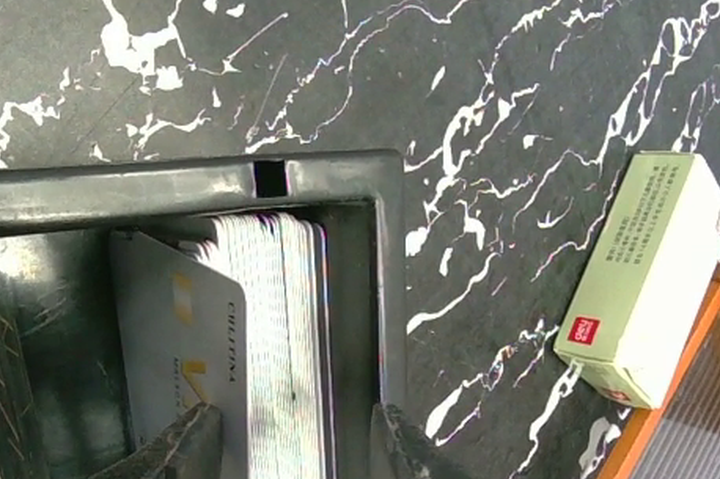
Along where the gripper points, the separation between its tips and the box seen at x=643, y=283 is 0.132 m.
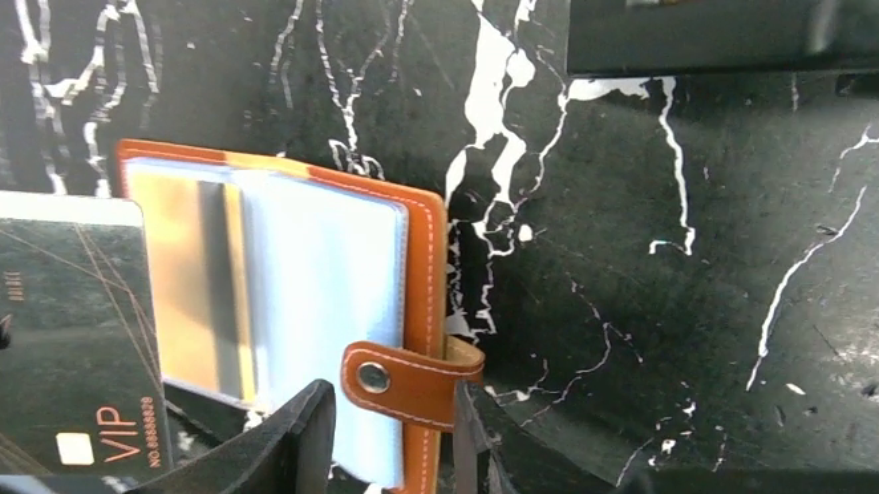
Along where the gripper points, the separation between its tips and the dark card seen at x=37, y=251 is 0.022 m.
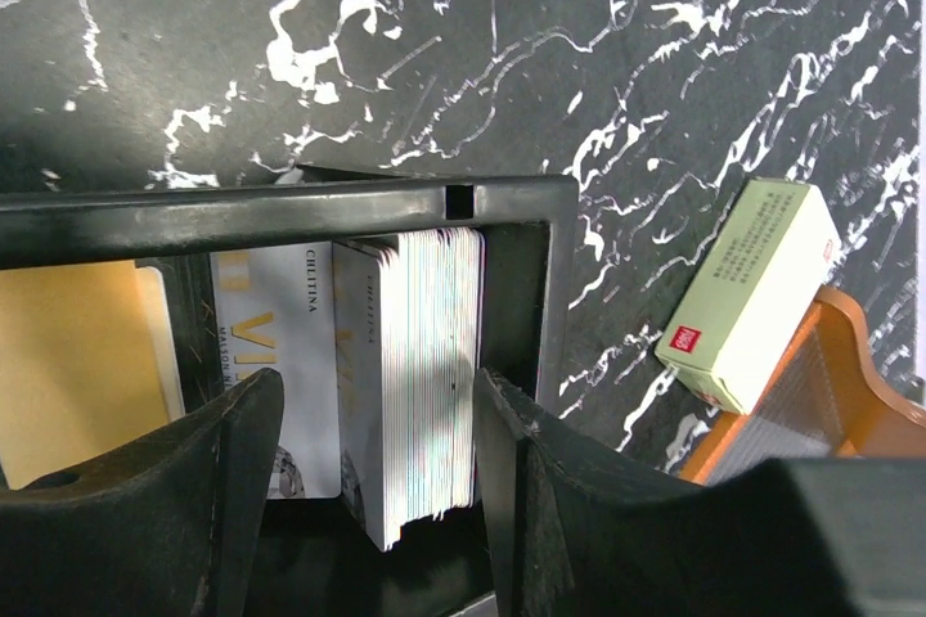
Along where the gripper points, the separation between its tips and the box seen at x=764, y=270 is 0.108 m.
